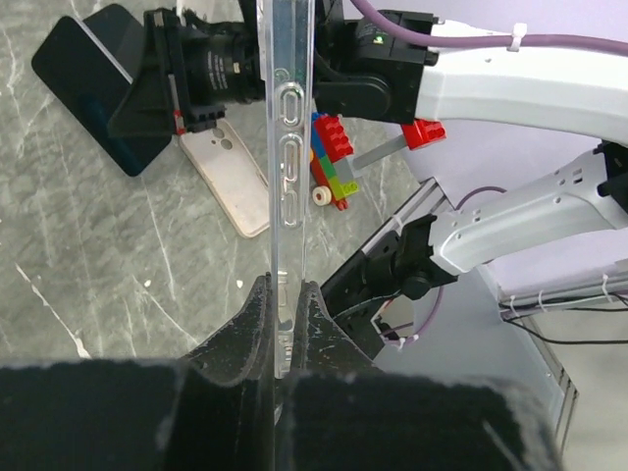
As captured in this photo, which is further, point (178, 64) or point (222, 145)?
point (222, 145)

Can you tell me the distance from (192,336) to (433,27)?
14.45 inches

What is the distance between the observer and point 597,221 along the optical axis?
0.373 m

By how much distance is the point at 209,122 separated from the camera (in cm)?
39.1

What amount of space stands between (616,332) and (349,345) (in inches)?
36.32

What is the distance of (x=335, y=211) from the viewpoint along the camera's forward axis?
0.635 meters

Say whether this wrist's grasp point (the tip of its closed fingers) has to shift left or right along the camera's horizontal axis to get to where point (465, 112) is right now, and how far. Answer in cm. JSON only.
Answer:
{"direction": "right", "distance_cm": 12.3}

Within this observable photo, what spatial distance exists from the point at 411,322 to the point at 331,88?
0.438 meters

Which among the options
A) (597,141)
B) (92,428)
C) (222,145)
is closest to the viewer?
(92,428)

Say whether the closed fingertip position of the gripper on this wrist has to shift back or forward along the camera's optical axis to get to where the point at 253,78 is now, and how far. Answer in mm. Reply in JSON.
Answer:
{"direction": "forward", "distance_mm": 196}

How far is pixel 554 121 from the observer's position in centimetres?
31.4

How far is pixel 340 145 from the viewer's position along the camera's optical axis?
58.1 centimetres

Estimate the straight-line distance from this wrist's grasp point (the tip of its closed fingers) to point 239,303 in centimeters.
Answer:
35.9

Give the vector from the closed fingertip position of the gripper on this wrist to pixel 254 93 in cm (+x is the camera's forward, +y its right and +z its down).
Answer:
(20.7, -4.3, -13.8)

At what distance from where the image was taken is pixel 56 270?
0.390 m

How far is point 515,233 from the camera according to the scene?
42.9cm

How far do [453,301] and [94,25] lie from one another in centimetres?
66.6

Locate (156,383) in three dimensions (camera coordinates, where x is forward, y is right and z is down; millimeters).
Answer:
(33, -12, 12)

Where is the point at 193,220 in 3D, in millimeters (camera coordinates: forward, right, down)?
(490, -140, -18)

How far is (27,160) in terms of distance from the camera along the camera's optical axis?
1.323 ft

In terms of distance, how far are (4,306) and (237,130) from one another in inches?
13.18

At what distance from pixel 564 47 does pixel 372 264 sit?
36.3cm

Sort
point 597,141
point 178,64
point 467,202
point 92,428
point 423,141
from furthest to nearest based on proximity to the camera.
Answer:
point 467,202 > point 597,141 > point 423,141 > point 178,64 > point 92,428

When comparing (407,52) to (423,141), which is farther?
(423,141)

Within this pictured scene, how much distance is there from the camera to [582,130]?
1.033ft

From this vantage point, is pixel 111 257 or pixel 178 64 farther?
pixel 111 257

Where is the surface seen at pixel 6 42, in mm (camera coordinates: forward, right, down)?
(423, -312, -195)
